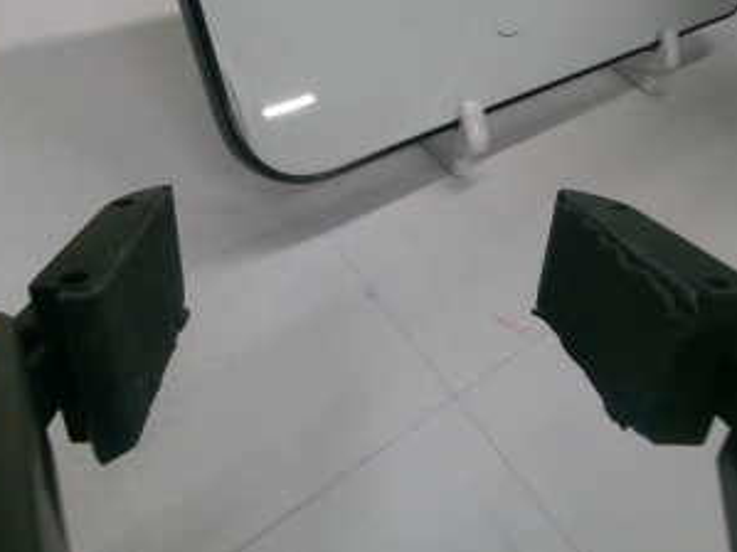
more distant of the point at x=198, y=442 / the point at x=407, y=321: The point at x=407, y=321.
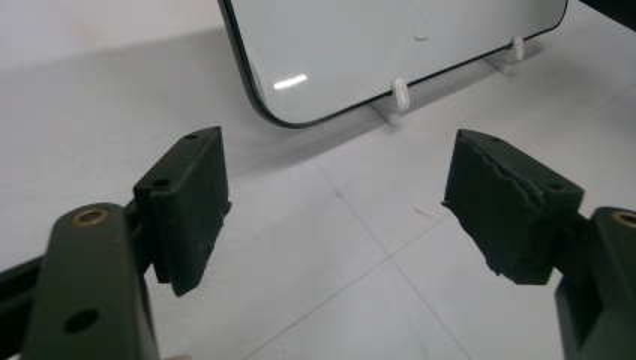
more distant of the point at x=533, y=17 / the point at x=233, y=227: The point at x=533, y=17.
